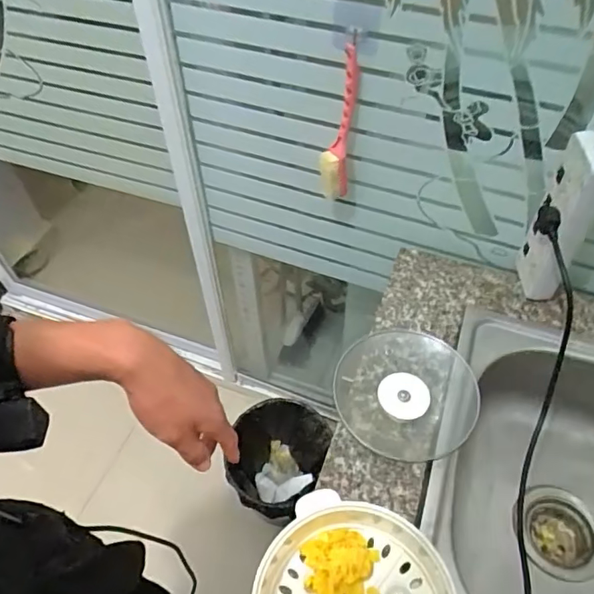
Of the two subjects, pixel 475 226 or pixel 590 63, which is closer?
pixel 590 63

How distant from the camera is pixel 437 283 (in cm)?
70.7

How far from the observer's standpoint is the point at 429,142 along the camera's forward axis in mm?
673

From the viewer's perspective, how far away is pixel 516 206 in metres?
0.679

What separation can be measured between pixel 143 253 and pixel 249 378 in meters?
0.895

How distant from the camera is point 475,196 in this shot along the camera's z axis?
0.694 metres

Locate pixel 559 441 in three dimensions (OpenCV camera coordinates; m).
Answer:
(0.371, 0.204, 0.701)

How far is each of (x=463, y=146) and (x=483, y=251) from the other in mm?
177

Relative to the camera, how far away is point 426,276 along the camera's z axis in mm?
720

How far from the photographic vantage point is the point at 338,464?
55.1 centimetres

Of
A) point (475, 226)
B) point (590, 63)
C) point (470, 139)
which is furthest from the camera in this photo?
point (475, 226)

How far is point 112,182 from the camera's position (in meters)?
1.074

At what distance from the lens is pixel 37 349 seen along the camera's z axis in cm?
35.0

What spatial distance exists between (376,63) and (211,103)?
28.0 cm

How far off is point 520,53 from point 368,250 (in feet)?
1.297

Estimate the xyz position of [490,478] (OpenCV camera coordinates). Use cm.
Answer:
(26.7, 25.0, 68.5)

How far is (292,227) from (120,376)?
1.846 ft

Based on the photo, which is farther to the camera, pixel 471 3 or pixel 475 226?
pixel 475 226

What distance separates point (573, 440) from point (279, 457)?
77.8cm

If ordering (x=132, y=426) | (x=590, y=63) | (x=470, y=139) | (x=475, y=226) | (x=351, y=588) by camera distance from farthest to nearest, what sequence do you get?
(x=132, y=426) → (x=475, y=226) → (x=470, y=139) → (x=590, y=63) → (x=351, y=588)

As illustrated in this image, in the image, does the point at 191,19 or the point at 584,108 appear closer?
the point at 584,108

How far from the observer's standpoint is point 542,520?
0.675m

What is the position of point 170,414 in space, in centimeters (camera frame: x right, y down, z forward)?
(-9.8, 9.1, 38.5)
